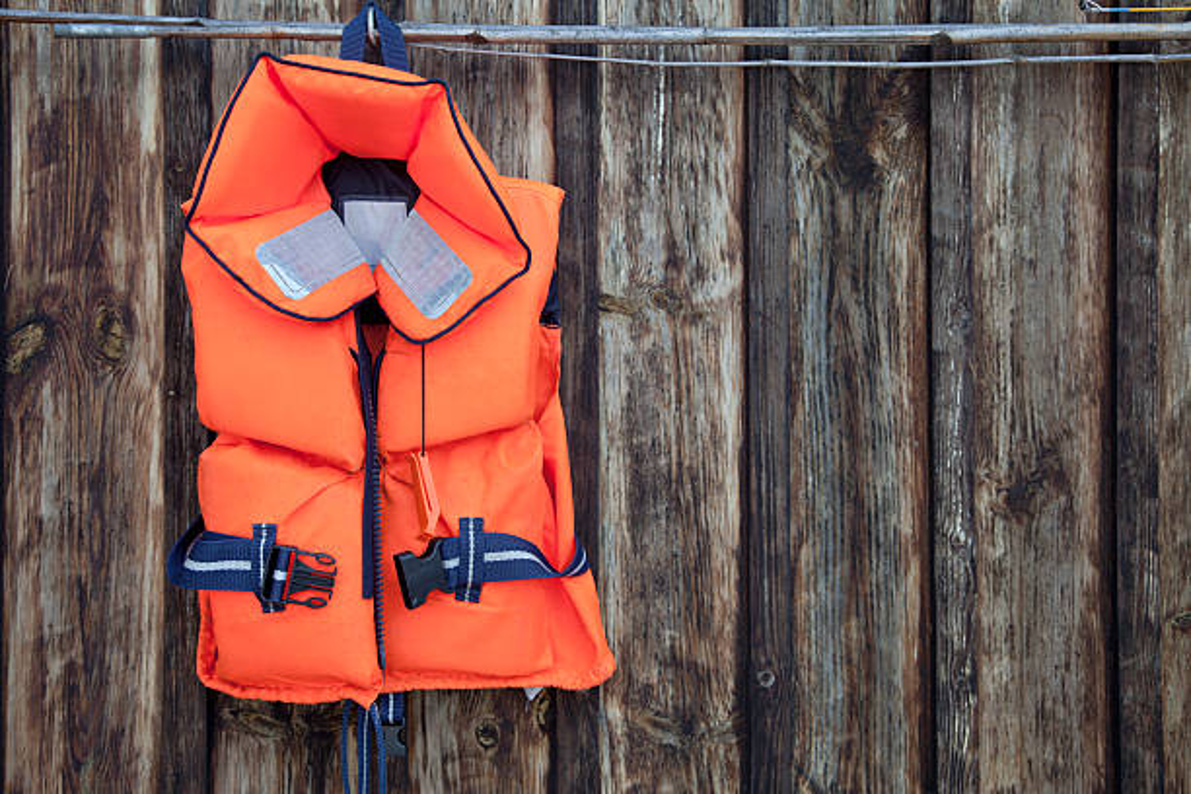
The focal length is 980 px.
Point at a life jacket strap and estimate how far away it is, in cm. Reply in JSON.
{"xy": [477, 563], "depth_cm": 83.3}
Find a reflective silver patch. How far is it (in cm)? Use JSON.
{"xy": [425, 267], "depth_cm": 83.0}
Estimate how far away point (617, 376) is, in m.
0.942
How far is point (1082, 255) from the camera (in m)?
0.950
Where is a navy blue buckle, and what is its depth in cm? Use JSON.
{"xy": [298, 578], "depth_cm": 80.1}
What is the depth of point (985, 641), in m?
0.949
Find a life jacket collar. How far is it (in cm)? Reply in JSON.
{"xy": [292, 183], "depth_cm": 83.3}
